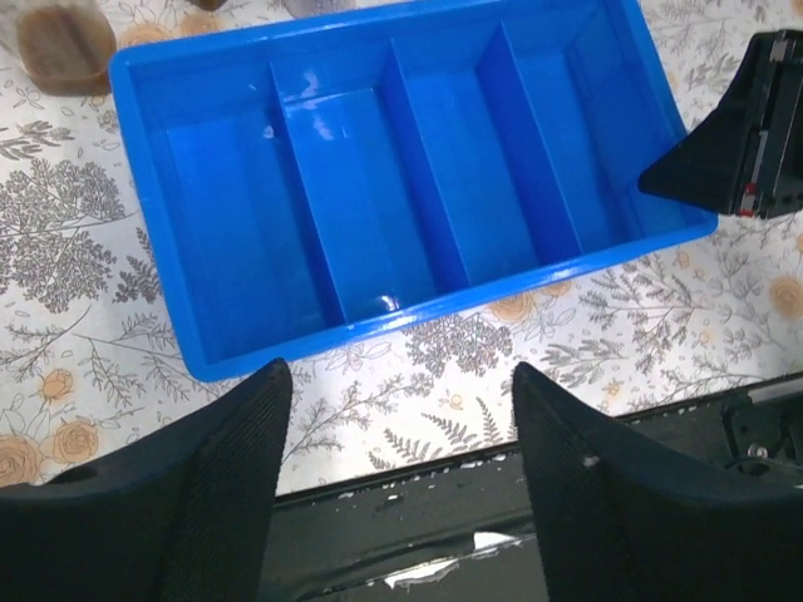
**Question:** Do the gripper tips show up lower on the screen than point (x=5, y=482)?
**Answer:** No

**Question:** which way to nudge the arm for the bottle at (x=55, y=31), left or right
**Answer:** Left

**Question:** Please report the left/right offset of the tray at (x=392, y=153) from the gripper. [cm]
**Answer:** Left: 1.3 centimetres

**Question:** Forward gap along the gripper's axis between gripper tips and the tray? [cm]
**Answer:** Around 27.4 centimetres

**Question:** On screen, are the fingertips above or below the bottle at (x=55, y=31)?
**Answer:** Below

